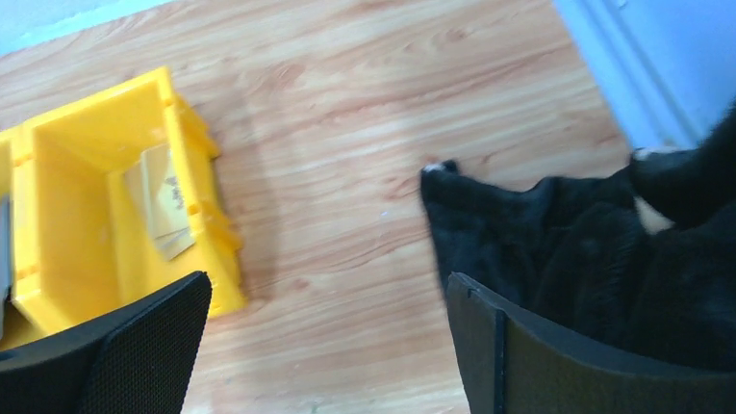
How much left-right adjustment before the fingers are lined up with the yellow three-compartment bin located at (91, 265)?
Left by 18.8 centimetres
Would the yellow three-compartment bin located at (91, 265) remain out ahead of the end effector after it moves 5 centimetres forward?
Yes
